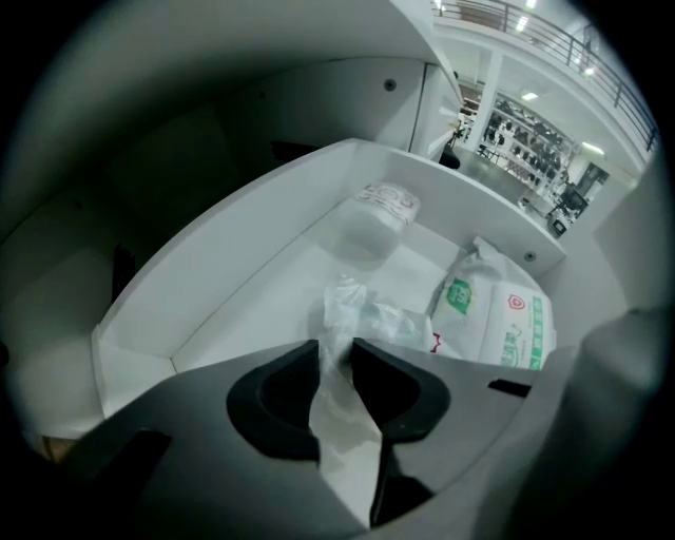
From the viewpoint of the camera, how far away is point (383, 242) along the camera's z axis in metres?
0.146

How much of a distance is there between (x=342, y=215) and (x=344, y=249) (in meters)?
0.036

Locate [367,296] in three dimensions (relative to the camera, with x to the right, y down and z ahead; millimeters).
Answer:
(24, 22, 119)

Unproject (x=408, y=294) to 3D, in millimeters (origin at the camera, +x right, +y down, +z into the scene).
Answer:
(67, 25, 139)

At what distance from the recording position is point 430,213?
17.2 cm

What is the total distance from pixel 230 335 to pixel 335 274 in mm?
112

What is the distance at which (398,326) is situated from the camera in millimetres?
107

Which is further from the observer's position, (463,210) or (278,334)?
(463,210)

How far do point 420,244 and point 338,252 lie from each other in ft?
0.319

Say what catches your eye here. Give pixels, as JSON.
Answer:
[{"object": "green-and-white pack", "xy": [501, 317]}]

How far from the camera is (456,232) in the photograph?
165 mm

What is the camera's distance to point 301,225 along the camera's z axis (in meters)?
0.175

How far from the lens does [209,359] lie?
106mm

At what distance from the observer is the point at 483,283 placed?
11.2 centimetres

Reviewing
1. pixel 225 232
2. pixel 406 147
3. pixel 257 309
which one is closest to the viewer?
pixel 225 232

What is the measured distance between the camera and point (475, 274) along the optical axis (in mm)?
120

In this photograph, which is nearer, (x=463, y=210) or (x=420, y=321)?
(x=420, y=321)

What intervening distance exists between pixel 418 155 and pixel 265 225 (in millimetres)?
198
